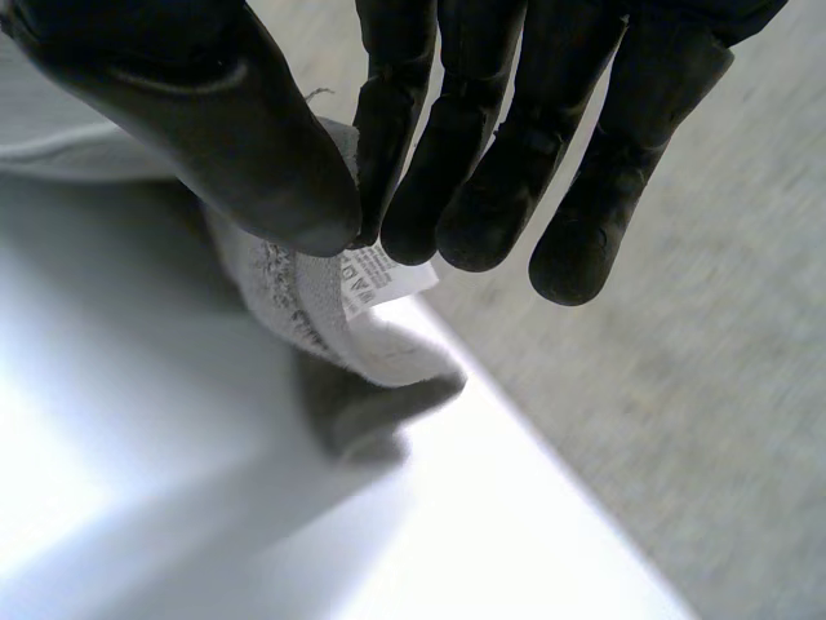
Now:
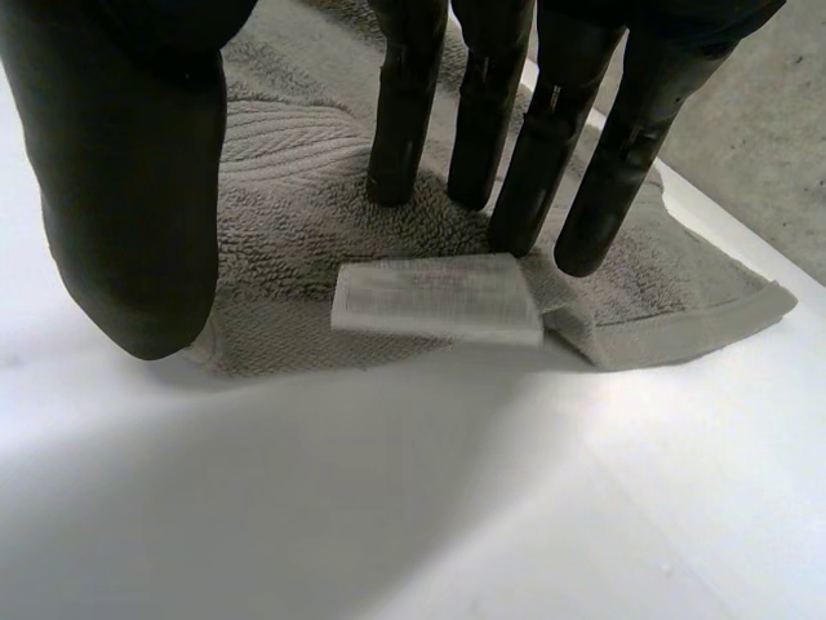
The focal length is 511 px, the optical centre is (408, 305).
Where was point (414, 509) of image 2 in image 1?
out of view
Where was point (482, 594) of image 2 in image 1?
out of view
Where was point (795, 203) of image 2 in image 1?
[468, 304]
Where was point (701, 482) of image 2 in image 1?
out of view
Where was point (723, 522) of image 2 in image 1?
out of view
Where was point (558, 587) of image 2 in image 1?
out of view
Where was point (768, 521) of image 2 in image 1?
out of view
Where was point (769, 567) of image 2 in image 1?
out of view
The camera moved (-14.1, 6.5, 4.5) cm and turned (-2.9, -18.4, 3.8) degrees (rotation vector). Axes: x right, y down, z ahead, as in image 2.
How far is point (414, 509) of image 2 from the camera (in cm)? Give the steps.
Match in image 1: out of view, so can't triangulate
Estimated depth ≈ 11.1 cm
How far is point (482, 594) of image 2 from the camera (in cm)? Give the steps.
Match in image 1: out of view, so can't triangulate
Estimated depth ≈ 10.4 cm
